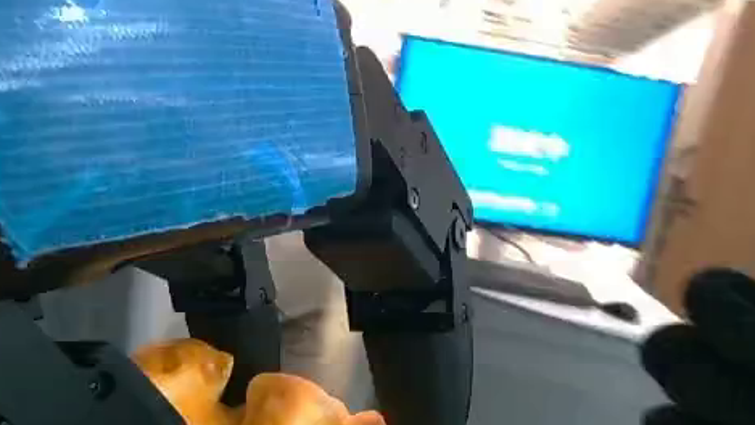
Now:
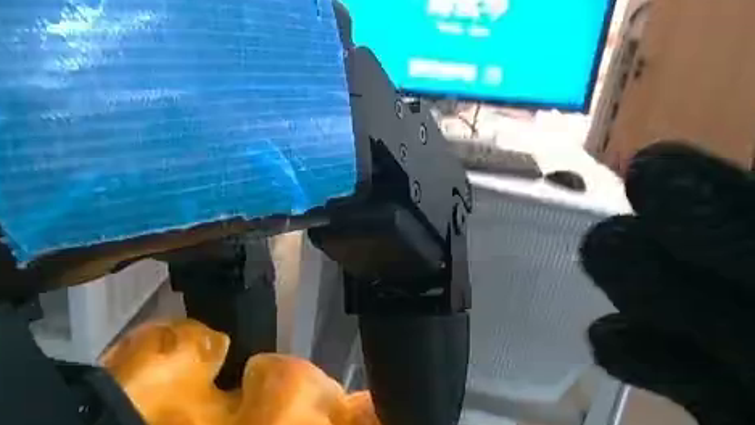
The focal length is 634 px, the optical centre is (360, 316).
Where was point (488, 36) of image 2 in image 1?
[546, 175]
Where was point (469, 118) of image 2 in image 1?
[525, 247]
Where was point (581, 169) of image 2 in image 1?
[632, 300]
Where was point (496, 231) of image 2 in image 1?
[551, 355]
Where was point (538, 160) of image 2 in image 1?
[590, 289]
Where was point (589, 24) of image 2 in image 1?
[640, 168]
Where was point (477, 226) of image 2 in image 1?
[533, 350]
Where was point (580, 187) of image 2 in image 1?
[631, 317]
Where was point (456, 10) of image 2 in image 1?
[516, 150]
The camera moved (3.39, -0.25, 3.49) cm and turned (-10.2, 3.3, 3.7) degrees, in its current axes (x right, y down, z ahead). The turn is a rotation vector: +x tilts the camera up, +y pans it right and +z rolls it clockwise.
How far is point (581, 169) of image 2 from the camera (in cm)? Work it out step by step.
In image 1: (632, 300)
Lens distortion: small
With the camera's turn undone = (632, 300) rotated by (10.2, -3.3, -3.7) degrees = (590, 171)
Disparity in x = 590 - 581 = 9 px, too small to triangulate
Depth by eye ~ 137.7 cm
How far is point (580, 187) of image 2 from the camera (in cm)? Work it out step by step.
In image 1: (631, 317)
Lens distortion: small
With the camera's turn undone = (631, 317) rotated by (10.2, -3.3, -3.7) degrees = (589, 188)
Disparity in x = 589 - 580 = 9 px, too small to triangulate
Depth by eye ~ 121.9 cm
